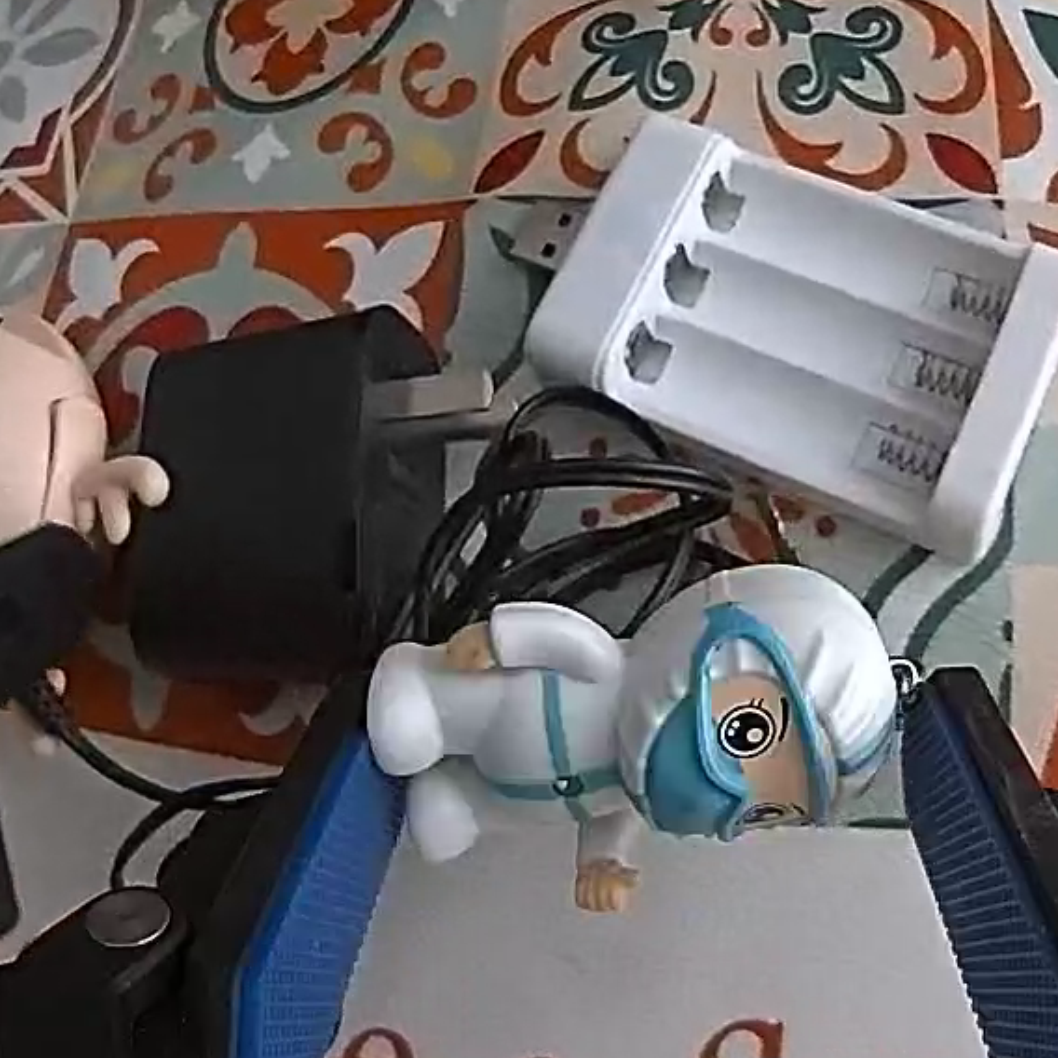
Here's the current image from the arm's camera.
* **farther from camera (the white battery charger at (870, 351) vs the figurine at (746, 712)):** white battery charger
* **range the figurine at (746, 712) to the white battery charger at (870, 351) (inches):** 3
